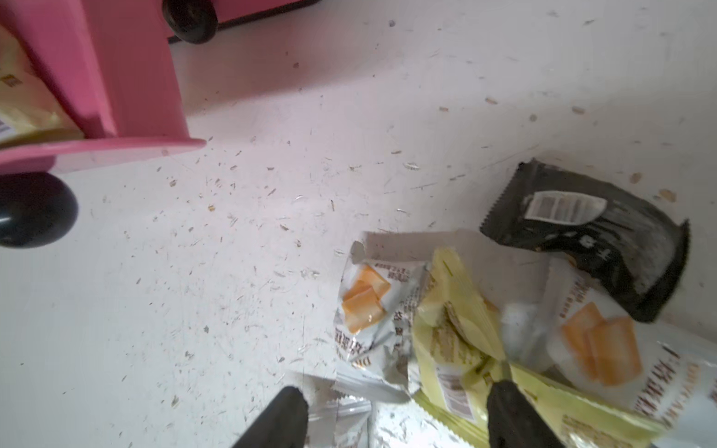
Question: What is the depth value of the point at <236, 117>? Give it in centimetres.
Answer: 24.6 centimeters

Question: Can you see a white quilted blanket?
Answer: No

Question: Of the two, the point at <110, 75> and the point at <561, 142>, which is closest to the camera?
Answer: The point at <110, 75>

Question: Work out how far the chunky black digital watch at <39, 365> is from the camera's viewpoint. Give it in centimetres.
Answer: I can't tell, because I don't see any chunky black digital watch.

